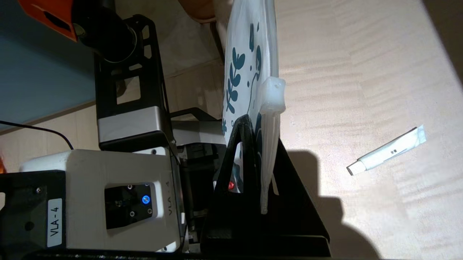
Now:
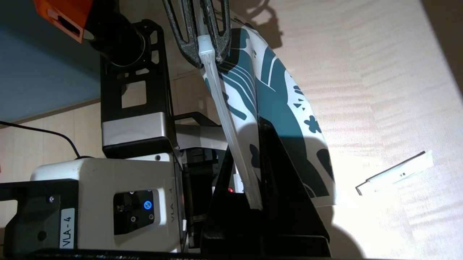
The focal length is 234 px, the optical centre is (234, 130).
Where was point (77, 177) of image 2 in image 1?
[64, 167]
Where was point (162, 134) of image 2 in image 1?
[158, 128]
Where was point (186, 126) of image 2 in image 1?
[185, 122]
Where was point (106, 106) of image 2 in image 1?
[101, 103]
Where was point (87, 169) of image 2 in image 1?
[74, 160]
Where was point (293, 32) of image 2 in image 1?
[277, 14]
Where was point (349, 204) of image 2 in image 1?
[341, 185]
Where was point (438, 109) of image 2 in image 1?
[429, 83]
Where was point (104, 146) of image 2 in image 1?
[100, 143]
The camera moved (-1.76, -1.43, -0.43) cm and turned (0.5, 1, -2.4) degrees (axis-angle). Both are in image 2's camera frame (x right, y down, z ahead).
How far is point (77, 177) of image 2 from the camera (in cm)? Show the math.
Same point in image 1: (64, 167)
Lens distortion: small
Corrected for the turn = (64, 167) rotated by (-0.5, -1, 2.4) degrees = (56, 162)
Parallax in x = 56 - 77 = -21 px
Pixels from centre = 56 - 234 = -178 px
Depth = (focal length * move right - pixels from centre * move ahead) / parallax = (234 * (-1.76) - (-178) * (-0.43)) / (-21) = (-411.84 - 76.54) / (-21) = -488.38 / (-21) = 23.3 cm
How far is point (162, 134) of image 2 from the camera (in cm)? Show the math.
Same point in image 1: (158, 128)
Lens distortion: small
Corrected for the turn = (158, 128) rotated by (-0.5, -1, 2.4) degrees = (154, 127)
Parallax in x = 154 - 162 = -8 px, too small to triangulate
Depth by eye ≈ 45.9 cm
